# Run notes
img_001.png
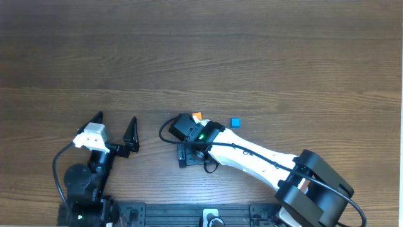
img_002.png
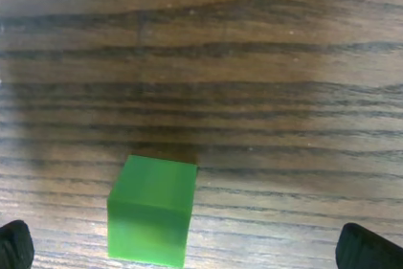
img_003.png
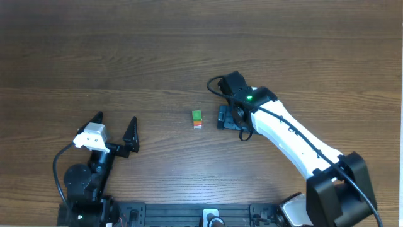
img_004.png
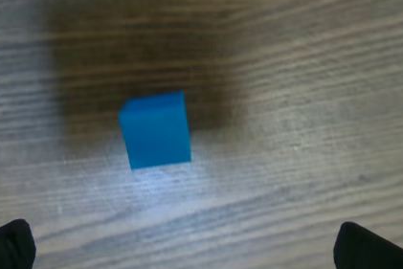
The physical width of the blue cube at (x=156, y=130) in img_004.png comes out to 1.0 inches.
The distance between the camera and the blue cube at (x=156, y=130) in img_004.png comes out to 4.9 inches.
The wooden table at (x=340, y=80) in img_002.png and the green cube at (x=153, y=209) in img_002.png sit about 2.7 inches from each other.
